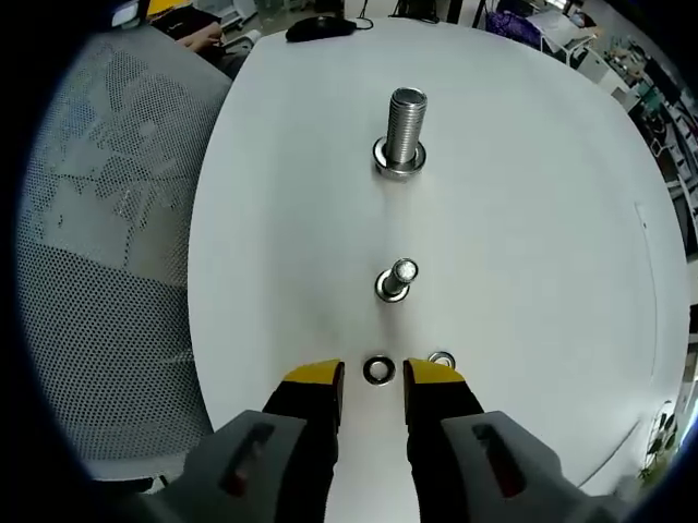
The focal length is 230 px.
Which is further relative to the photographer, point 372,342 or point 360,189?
point 360,189

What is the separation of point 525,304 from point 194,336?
0.822 ft

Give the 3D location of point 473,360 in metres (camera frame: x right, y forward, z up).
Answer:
(0.072, 0.130, -0.066)

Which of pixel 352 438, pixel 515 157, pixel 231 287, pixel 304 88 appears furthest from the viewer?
pixel 304 88

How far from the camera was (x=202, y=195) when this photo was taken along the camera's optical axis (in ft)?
0.534

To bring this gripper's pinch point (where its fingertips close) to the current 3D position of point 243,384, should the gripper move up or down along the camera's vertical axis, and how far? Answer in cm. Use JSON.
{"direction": "down", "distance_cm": 3.2}

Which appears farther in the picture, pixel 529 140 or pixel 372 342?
pixel 529 140

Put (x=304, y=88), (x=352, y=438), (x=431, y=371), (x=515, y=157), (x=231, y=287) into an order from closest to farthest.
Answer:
(x=431, y=371) → (x=352, y=438) → (x=231, y=287) → (x=515, y=157) → (x=304, y=88)

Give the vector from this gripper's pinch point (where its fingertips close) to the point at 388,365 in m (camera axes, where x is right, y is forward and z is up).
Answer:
(0.004, 0.003, -0.010)

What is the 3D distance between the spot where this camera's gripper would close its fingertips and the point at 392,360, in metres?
0.010

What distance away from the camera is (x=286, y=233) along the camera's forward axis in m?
0.152

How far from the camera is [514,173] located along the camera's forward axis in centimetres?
16.1

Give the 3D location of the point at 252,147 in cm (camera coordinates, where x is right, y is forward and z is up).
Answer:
(-10.1, 17.2, 10.1)

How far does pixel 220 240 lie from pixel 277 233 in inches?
1.98

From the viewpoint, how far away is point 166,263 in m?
0.157

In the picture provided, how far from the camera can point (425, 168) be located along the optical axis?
0.161 metres

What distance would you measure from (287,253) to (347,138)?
10.4cm

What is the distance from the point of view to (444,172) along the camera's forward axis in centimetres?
16.0

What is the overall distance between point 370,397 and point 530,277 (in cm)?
14.3

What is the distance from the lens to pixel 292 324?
0.138 m

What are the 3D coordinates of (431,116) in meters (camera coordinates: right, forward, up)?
(0.061, 0.176, 0.132)

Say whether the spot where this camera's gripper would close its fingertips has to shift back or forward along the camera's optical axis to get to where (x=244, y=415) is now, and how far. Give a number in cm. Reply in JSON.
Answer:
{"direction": "back", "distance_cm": 7.2}

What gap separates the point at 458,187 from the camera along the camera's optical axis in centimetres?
15.7

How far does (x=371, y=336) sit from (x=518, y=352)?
0.109 m

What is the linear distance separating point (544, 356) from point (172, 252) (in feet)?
1.101

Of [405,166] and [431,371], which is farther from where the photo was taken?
[405,166]

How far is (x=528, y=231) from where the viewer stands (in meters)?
0.149
